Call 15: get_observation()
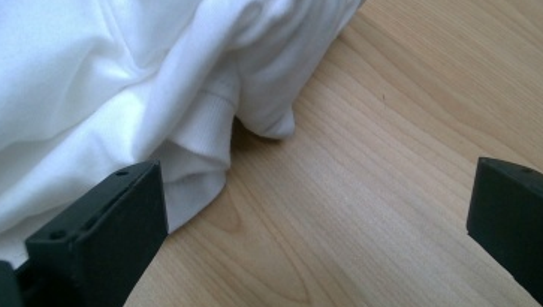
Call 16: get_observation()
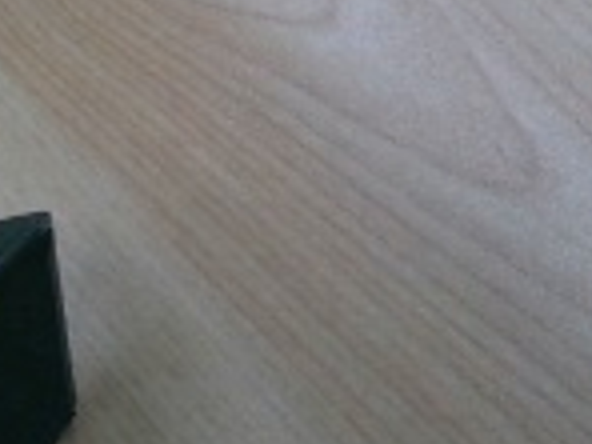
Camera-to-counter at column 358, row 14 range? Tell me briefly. Estimated at 0.119 m.
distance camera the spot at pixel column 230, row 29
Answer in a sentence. Its depth is about 0.120 m.
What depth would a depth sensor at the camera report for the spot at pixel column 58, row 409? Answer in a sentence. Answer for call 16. It's roughly 0.093 m from the lens.
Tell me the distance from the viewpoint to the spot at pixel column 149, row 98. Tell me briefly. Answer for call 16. About 0.117 m.
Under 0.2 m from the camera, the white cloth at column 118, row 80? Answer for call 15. yes
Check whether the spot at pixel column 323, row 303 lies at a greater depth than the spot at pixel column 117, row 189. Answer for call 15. yes
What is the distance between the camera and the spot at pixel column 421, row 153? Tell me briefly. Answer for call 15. Estimated at 0.159 m.
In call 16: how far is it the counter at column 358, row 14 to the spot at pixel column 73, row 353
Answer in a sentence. It's about 0.057 m.
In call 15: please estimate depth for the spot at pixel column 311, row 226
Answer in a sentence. The depth is 0.141 m.
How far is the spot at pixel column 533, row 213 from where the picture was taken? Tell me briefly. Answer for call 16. Approximately 0.105 m.
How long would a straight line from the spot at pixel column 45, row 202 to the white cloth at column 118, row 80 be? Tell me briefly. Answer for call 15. About 0.044 m apart.
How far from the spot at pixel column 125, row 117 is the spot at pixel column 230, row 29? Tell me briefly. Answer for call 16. roughly 0.019 m
